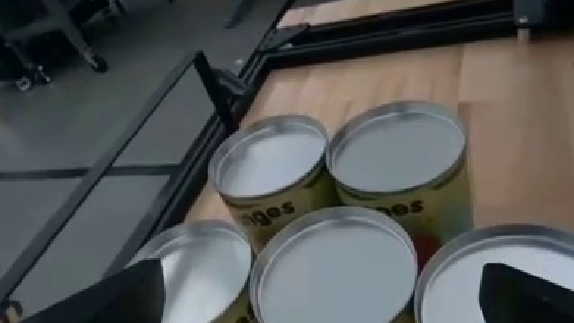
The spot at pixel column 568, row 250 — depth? about 0.16m
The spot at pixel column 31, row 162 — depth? about 2.66m
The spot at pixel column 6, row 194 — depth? about 2.43m
